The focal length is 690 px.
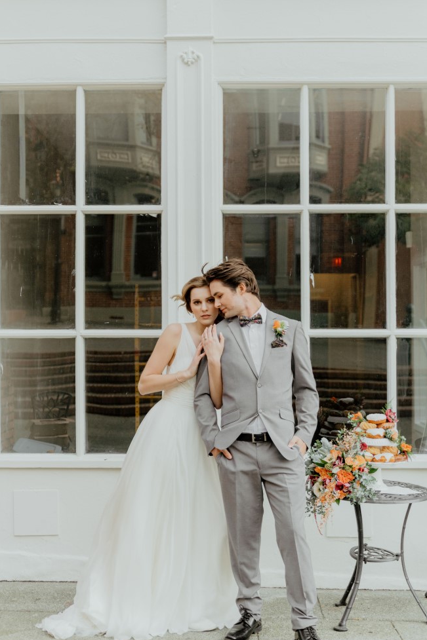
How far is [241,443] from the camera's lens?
3721mm

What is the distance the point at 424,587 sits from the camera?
4.57 metres

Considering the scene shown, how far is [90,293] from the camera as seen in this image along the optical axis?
4736mm

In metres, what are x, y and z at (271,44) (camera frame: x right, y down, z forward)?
(0.39, -1.86, 4.61)

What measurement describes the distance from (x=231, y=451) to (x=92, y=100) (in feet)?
8.55

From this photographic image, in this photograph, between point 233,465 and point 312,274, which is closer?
point 233,465

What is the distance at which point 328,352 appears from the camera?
15.4 ft

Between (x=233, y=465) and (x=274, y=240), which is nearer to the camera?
(x=233, y=465)

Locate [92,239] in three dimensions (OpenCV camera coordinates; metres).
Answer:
(-0.84, -0.56, 4.75)

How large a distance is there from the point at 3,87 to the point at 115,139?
2.78ft

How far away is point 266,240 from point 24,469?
226cm

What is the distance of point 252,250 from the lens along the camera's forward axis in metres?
4.70

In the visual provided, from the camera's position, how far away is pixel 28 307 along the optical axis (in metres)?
4.77

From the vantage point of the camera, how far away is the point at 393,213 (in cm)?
468

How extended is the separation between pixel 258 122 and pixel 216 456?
2311 millimetres

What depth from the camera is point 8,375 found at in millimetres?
4773

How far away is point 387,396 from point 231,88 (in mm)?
2358

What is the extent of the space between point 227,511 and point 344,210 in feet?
7.12

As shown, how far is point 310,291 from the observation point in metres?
4.69

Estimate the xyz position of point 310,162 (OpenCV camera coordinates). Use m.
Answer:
(0.66, -1.08, 4.70)

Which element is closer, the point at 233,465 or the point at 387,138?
the point at 233,465
